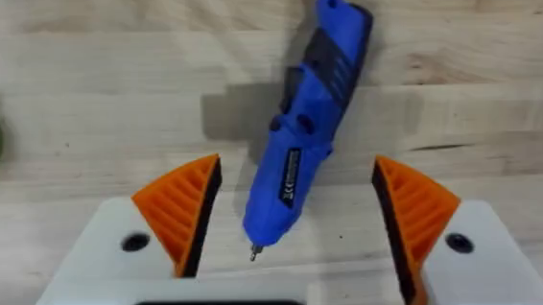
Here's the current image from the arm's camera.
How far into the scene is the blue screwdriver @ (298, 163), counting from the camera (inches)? 10.5 inches
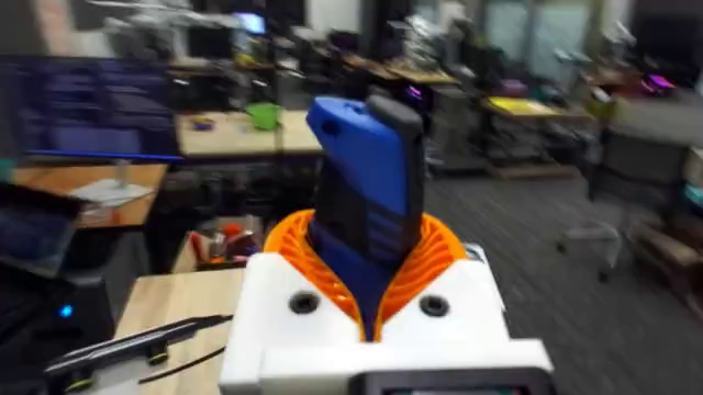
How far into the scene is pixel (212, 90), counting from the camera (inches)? 141.7 inches
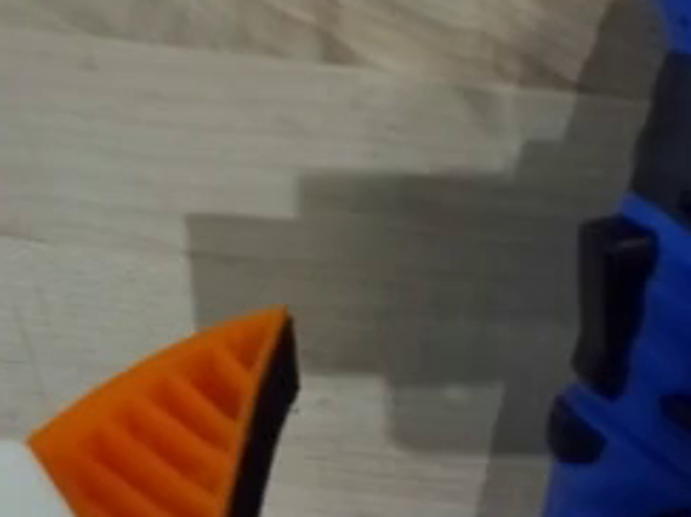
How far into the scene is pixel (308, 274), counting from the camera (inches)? 9.6 inches
